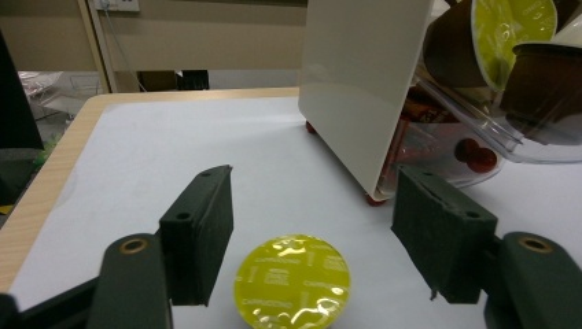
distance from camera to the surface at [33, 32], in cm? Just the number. 123.9
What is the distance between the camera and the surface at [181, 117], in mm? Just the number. 336
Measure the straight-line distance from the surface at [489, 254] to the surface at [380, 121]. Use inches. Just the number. 5.2
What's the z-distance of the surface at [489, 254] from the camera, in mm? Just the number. 71
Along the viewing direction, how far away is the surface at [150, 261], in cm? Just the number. 6.0
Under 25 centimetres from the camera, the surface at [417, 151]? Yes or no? yes
